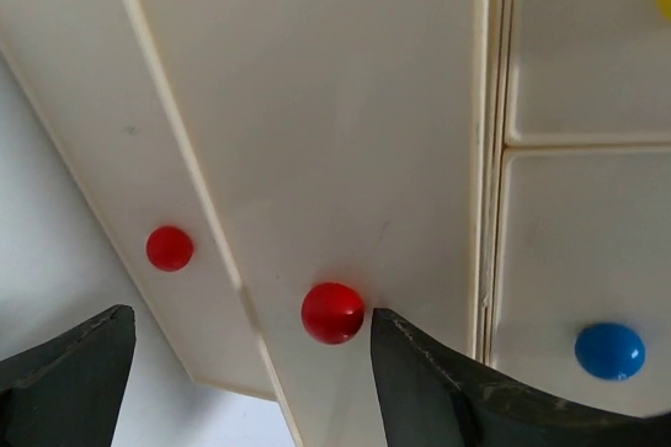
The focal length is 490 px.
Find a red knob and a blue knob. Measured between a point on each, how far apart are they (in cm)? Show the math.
Red knob: at (333, 308), depth: about 15.8 cm
Blue knob: at (610, 350), depth: about 15.5 cm
Difference in the image plane: about 9.1 cm
Depth difference = 15.8 - 15.5 = 0.3 cm
Distance = sqrt(difference in the image plane^2 + depth difference^2) = sqrt(9.1^2 + 0.3^2) = 9.1 cm
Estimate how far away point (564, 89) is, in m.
0.119
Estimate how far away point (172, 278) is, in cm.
21.4
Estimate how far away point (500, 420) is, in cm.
6.6
